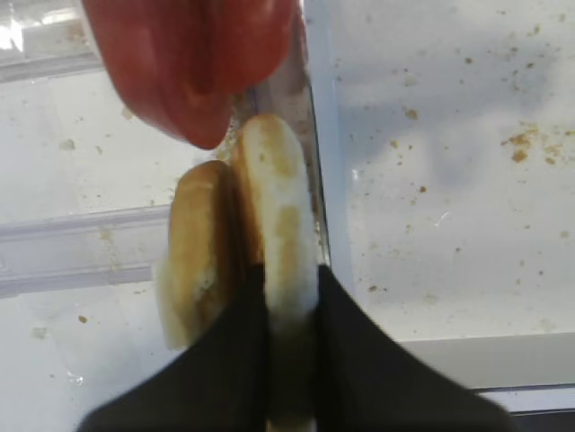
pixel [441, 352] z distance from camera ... 8.5 in
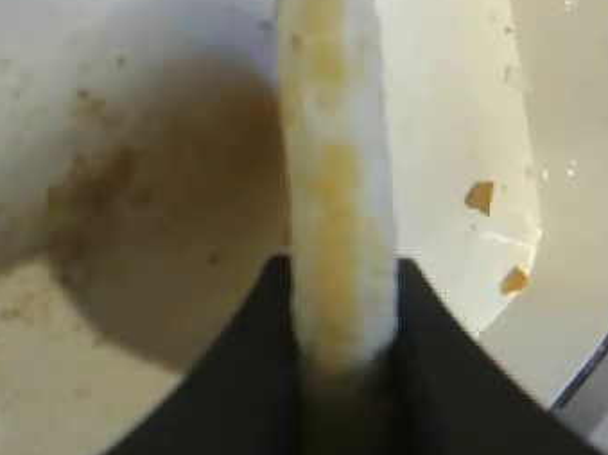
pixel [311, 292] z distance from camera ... 3.8 in
